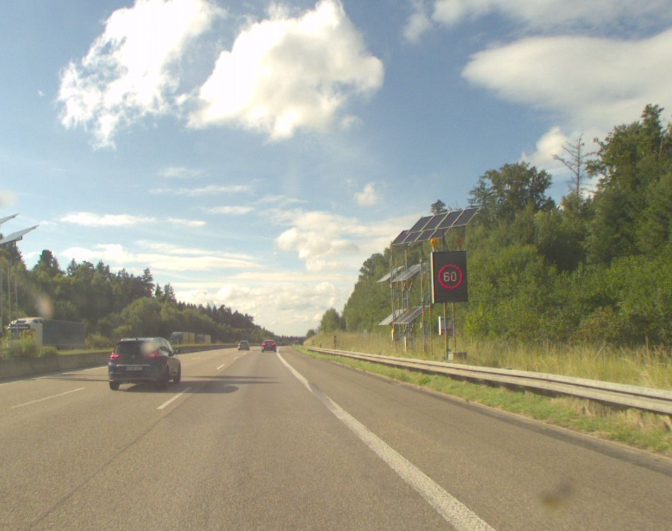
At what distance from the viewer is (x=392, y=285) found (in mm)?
34832

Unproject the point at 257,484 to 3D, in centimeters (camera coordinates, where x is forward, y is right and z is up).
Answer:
(593, -86, -228)

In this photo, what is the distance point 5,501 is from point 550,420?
29.5ft

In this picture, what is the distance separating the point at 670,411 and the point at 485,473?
10.8 ft

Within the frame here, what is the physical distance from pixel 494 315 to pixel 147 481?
34559mm

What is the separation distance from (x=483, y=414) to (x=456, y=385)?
14.4ft

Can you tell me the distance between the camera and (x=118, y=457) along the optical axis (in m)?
7.18

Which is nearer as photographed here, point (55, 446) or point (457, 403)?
point (55, 446)

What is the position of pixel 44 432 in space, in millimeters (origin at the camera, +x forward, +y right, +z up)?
(9067, -4977, -2768)

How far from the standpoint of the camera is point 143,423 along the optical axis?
33.9 ft

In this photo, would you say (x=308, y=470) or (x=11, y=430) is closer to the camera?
(x=308, y=470)

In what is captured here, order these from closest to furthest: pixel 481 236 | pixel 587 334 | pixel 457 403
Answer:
1. pixel 457 403
2. pixel 587 334
3. pixel 481 236

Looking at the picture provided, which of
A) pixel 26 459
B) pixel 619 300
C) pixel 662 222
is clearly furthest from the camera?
pixel 662 222

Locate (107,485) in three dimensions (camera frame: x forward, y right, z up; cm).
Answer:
(567, -242, -229)

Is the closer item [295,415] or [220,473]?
[220,473]

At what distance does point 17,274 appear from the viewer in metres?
26.4

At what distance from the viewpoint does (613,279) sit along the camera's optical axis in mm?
35751

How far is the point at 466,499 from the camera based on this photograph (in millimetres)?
5557

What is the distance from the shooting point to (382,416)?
11.6 metres

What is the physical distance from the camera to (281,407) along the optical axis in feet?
43.2

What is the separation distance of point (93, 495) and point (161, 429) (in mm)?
4292

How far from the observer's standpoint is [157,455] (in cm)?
740

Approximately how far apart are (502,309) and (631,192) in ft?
76.6
